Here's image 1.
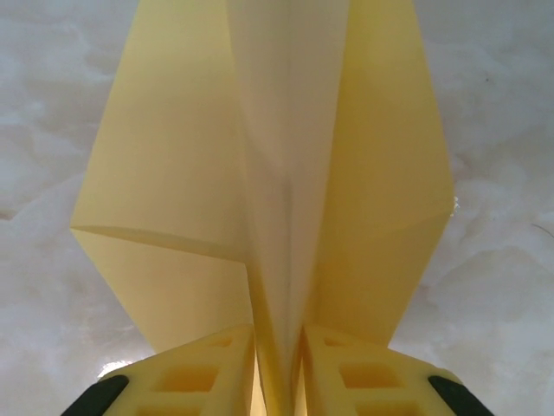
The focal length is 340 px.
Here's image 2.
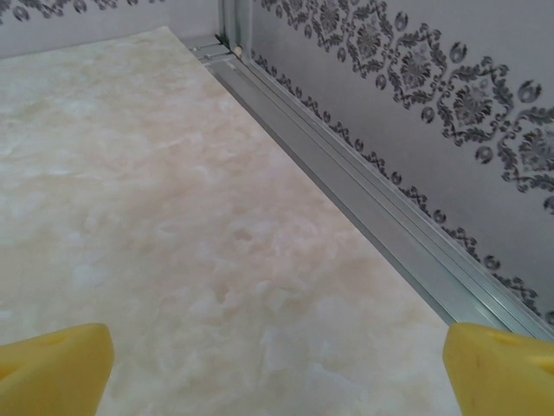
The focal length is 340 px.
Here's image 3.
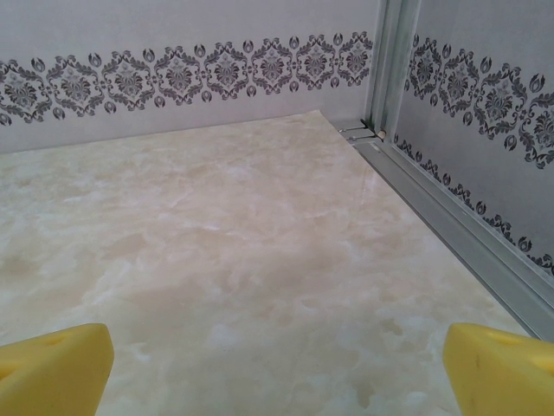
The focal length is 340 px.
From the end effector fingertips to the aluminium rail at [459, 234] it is 26.2 cm.
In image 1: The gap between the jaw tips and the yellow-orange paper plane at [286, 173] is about 4.8 cm.
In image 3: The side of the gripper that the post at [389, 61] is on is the right.
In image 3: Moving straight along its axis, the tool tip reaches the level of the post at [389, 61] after 38.4 cm.
